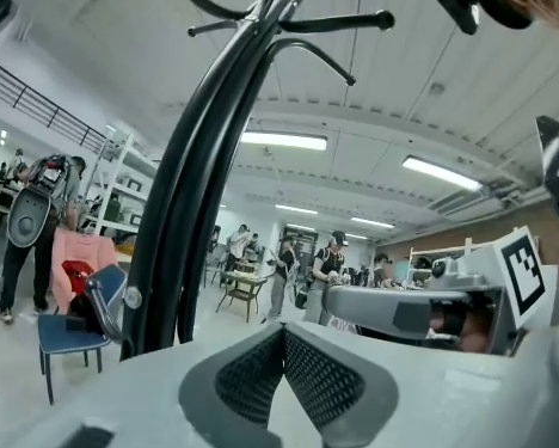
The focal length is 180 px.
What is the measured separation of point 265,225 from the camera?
478.5 cm

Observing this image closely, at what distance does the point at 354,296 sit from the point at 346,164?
3.338 metres

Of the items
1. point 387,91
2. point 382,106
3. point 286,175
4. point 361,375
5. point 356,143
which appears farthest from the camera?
point 286,175

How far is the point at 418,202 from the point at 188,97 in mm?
4655

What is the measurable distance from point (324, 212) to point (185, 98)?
13.023 feet

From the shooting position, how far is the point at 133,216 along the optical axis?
2.045m

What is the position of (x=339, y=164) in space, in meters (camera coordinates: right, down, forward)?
(1.086, -1.093, 3.117)

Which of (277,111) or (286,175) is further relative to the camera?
(286,175)

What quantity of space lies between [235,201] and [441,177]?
4.520 metres

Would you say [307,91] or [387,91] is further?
[307,91]

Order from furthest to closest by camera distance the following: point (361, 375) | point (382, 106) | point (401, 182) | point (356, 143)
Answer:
1. point (401, 182)
2. point (356, 143)
3. point (382, 106)
4. point (361, 375)

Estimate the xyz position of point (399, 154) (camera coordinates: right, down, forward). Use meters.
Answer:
(1.784, -1.061, 2.335)

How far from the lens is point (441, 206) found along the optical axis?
291.9cm

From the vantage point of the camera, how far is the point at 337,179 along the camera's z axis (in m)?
3.719

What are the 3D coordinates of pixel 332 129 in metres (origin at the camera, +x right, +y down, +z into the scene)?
(0.705, -1.275, 2.239)

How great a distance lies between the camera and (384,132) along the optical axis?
6.366 feet

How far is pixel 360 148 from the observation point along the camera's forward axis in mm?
2530

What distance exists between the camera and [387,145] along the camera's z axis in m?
2.248

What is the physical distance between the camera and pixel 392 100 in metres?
1.562

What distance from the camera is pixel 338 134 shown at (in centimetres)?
237.2

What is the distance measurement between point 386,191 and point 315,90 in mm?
2713

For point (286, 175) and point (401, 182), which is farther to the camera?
point (286, 175)

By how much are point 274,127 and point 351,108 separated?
1077 millimetres
